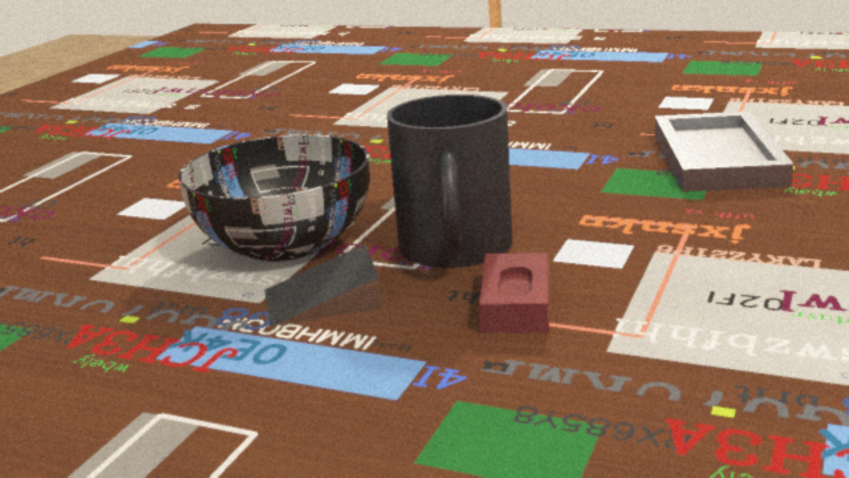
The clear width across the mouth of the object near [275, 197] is 4.8 inches.
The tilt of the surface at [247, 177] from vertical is 20 deg.
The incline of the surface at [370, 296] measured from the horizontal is 90 deg.
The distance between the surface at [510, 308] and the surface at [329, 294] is 4.3 inches.
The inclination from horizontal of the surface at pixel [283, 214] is 84 deg.
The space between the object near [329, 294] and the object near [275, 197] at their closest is 0.8 inches.
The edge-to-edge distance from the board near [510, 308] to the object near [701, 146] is 6.7 inches.
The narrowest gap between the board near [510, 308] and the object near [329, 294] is 2.3 inches.
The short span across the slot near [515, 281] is 0.7 inches.
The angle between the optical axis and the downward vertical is 67 deg.
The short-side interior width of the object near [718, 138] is 2.3 inches.
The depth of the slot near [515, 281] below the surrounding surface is 0.2 inches.
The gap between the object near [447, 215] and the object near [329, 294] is 1.2 inches.
